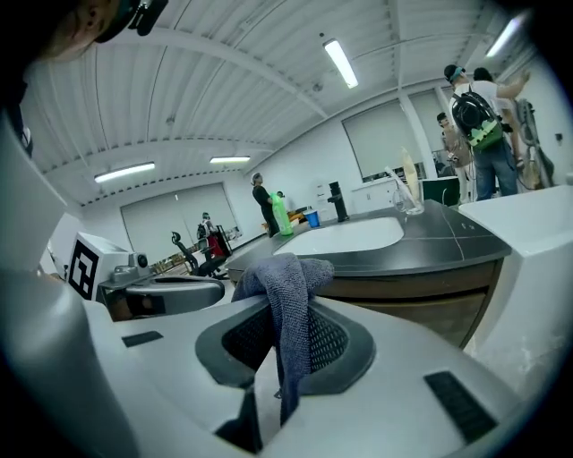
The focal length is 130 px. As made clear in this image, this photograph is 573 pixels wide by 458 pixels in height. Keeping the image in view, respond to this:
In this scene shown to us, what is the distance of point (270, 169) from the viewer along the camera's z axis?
174.45 inches

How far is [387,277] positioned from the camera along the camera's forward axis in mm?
191

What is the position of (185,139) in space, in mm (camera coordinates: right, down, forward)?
(-2022, -1803, 2044)

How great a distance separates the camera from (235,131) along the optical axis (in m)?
2.555

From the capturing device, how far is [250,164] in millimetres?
4723

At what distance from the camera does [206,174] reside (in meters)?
4.078

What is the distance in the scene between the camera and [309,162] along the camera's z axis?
3632 mm

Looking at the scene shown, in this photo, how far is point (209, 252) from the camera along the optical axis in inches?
81.83

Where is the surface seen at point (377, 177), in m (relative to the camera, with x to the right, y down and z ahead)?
(2.229, -1.271, 2.867)

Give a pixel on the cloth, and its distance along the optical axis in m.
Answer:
[289, 304], 0.077 m

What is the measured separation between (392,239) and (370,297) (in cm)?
15.6

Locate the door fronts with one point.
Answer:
[430,315]

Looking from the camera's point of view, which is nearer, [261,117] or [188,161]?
[261,117]

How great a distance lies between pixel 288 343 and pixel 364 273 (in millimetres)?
190

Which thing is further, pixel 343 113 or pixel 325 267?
pixel 343 113

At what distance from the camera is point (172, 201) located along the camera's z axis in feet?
11.021

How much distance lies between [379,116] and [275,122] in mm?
2522

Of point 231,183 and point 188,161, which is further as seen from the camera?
point 231,183

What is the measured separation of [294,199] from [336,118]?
261.3cm
